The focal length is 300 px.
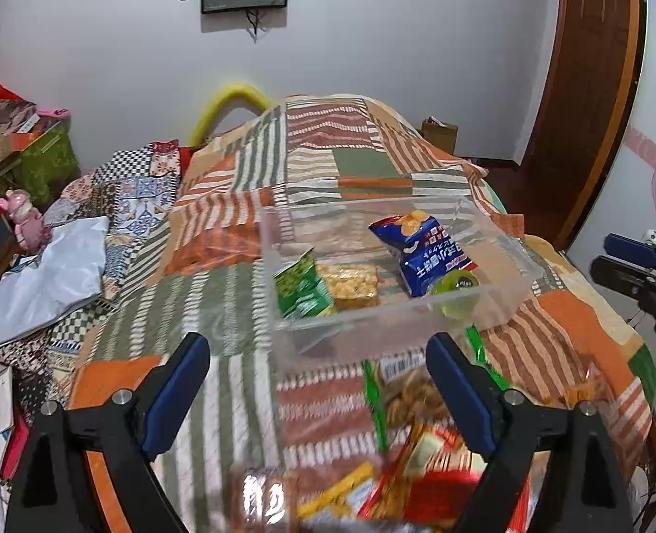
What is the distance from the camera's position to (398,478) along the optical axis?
0.15 m

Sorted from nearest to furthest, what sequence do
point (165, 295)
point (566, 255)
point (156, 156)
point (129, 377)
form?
1. point (129, 377)
2. point (165, 295)
3. point (156, 156)
4. point (566, 255)

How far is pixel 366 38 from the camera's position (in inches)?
46.90

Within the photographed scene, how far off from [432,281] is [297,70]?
55.79 inches

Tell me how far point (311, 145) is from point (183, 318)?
1.323 ft

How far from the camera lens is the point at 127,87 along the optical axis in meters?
1.03

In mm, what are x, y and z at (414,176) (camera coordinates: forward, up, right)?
(440, 143, 139)

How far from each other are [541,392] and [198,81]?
1640mm

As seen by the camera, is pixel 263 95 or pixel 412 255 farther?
pixel 263 95

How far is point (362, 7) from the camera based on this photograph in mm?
1052

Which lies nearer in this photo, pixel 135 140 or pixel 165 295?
pixel 165 295

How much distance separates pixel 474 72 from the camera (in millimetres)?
1420

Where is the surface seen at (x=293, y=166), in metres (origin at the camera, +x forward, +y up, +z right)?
(0.486, 0.173, -0.060)

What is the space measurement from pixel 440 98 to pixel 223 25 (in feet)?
4.36

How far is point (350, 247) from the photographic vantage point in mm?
380

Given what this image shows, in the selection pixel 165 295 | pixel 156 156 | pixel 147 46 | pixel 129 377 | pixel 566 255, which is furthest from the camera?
pixel 566 255

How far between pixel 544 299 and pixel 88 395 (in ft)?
1.74

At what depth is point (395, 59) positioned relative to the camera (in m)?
1.30

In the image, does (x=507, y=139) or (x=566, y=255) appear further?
(x=507, y=139)

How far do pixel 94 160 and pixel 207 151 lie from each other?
1.12 metres

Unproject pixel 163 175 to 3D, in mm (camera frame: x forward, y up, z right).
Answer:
(796, 284, -519)

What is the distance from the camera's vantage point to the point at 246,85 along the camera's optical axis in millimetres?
1242

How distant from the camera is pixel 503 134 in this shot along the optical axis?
1830 mm
